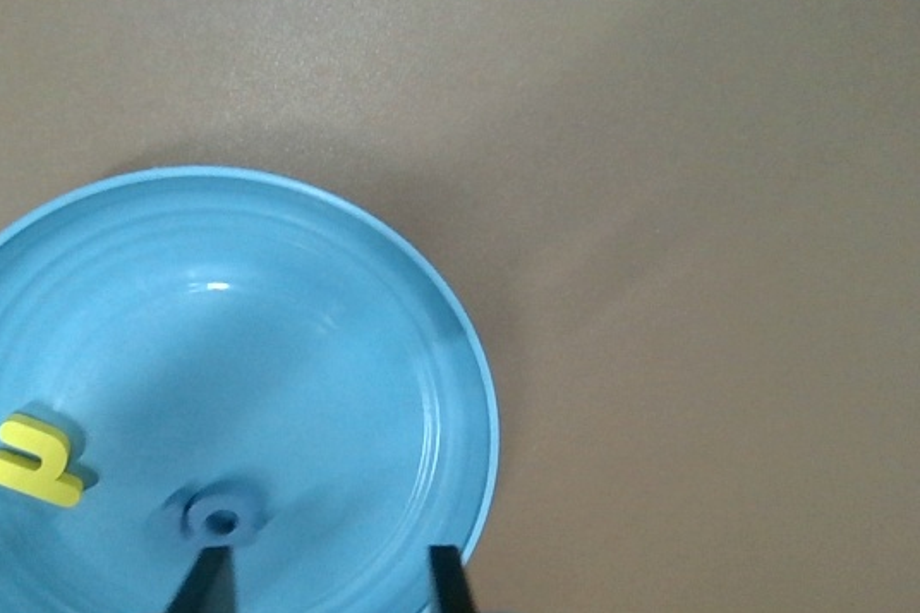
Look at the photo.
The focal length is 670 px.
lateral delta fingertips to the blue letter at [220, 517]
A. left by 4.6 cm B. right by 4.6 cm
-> A
